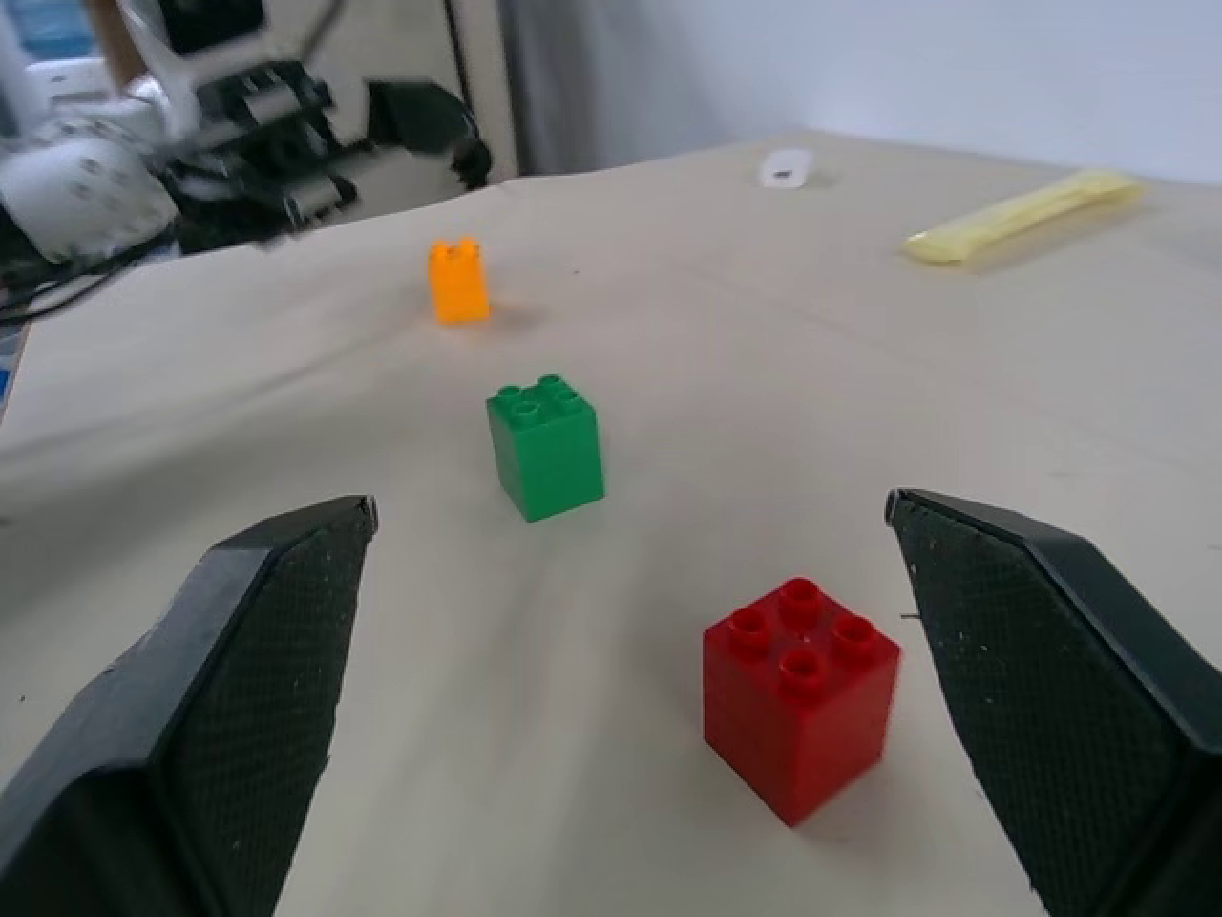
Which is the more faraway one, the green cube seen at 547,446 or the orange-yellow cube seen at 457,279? The orange-yellow cube.
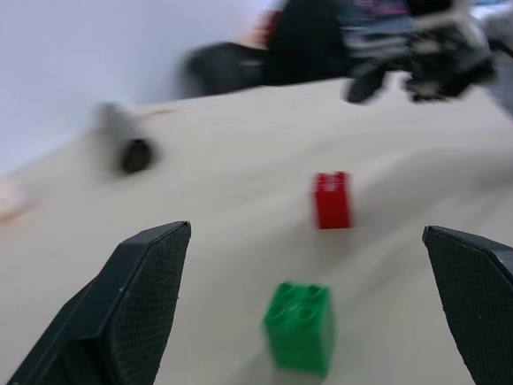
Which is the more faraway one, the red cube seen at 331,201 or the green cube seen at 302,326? The red cube.
